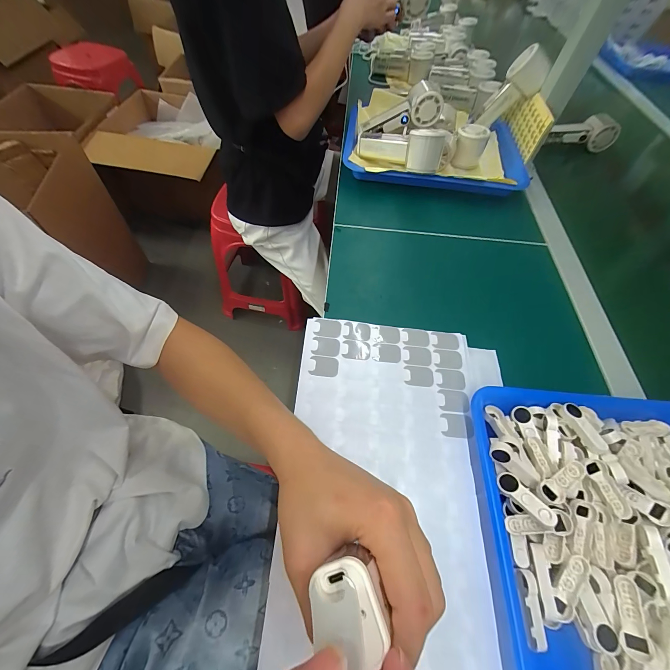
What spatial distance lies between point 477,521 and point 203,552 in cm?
32.7

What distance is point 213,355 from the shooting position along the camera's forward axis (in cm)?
29.4

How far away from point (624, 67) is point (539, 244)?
1.01 m

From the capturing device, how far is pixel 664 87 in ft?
3.06

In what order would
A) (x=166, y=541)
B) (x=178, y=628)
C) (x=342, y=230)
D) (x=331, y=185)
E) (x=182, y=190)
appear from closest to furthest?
(x=178, y=628) < (x=166, y=541) < (x=342, y=230) < (x=331, y=185) < (x=182, y=190)

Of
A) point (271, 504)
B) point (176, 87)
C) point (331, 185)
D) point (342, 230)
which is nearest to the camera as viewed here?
point (271, 504)

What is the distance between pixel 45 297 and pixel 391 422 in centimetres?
31.8

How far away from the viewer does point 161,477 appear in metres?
0.37

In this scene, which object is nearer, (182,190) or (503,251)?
(503,251)

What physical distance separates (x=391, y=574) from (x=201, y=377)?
0.22 meters

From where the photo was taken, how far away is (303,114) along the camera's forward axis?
1.845 ft

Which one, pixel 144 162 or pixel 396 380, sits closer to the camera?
pixel 396 380

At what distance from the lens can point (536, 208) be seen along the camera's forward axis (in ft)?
1.75

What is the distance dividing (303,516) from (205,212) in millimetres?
1356

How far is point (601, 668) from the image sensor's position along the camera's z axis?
0.755ft

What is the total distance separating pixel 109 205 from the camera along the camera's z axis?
1108mm

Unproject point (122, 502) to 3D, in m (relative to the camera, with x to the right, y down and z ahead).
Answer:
(-0.238, 0.188, 0.341)

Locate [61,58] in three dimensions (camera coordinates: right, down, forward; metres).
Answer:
(-1.287, -1.306, 1.440)

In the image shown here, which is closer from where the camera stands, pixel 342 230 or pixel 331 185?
pixel 342 230

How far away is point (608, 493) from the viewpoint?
0.28 m

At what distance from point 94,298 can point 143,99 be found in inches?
74.47

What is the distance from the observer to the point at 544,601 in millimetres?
241

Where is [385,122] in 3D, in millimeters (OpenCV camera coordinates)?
(96, -401, 578)
